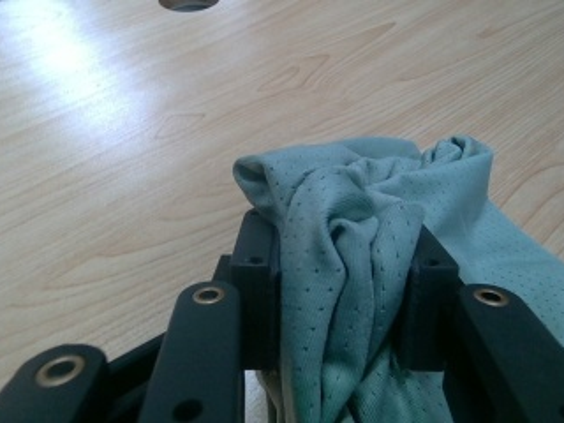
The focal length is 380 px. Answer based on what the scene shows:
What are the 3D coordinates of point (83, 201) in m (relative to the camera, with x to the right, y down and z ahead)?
(-0.094, -0.005, 0.184)

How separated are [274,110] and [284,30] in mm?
91

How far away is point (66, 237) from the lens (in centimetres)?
17.2

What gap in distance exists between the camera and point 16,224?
17.6 cm

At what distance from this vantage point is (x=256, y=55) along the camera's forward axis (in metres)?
0.259

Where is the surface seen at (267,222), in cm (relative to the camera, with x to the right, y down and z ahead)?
(-0.4, 0.3, 9.6)

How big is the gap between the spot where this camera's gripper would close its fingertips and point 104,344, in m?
0.094

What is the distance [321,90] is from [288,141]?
0.050 metres

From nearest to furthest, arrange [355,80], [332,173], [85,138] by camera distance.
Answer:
[332,173] < [85,138] < [355,80]

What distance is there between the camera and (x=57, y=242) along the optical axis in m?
0.171

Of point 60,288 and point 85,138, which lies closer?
point 60,288

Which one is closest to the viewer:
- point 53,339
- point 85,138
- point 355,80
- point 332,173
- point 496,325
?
point 496,325

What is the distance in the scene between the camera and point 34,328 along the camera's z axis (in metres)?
0.147

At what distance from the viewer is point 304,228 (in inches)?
3.30

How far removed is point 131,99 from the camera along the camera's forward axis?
0.231 meters

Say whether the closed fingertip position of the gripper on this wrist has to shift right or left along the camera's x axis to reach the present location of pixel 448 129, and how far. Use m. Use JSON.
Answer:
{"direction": "right", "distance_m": 0.082}

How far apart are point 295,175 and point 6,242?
14.8cm

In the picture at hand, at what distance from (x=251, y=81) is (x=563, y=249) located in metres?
0.192

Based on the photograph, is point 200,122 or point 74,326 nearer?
point 74,326

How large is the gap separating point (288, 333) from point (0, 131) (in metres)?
0.217

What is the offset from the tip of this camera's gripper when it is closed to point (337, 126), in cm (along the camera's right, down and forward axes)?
(1.8, -5.6, 10.3)

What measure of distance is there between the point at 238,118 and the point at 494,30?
0.212 metres

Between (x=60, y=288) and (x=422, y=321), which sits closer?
(x=422, y=321)

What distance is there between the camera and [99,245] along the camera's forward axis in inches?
6.66

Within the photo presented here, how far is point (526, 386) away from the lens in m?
0.049

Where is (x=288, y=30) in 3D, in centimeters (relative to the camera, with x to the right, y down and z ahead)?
(0.5, -13.2, 27.9)

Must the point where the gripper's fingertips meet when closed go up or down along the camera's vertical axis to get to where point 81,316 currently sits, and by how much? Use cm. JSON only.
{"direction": "down", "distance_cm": 3.3}
